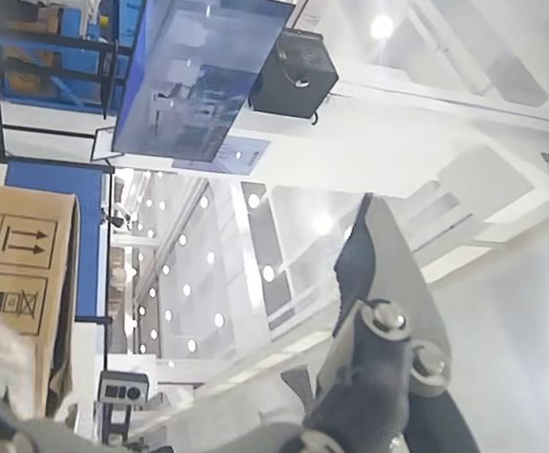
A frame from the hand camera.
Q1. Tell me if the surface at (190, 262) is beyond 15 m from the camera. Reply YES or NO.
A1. NO

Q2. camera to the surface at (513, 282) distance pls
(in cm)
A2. 544.5 cm

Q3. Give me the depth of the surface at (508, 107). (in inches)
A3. 194.7 in

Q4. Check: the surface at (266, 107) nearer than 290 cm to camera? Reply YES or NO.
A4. NO

